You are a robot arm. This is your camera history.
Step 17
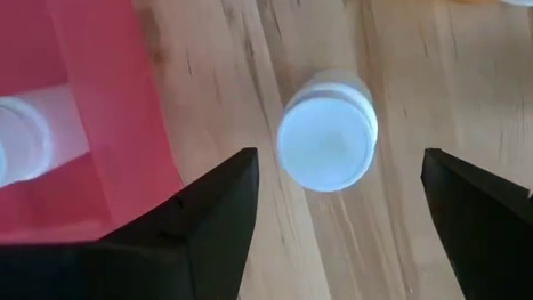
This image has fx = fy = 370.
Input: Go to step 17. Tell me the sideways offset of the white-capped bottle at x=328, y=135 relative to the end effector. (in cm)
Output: left 0.5 centimeters
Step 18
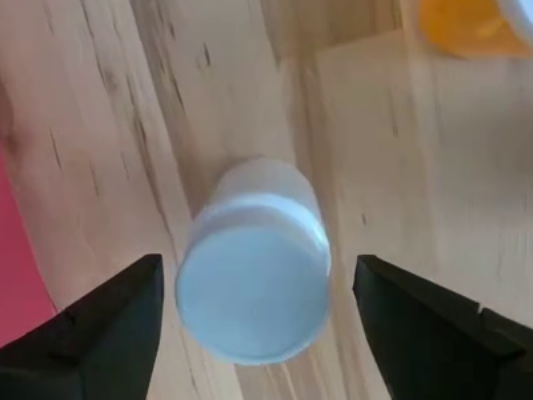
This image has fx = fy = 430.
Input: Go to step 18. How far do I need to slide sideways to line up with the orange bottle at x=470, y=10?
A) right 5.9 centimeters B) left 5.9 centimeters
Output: A) right 5.9 centimeters
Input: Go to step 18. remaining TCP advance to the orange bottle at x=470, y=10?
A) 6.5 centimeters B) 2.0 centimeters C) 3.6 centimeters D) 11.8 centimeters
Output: C) 3.6 centimeters
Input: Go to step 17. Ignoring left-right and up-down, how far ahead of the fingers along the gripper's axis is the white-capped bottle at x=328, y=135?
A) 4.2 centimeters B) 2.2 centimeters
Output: B) 2.2 centimeters
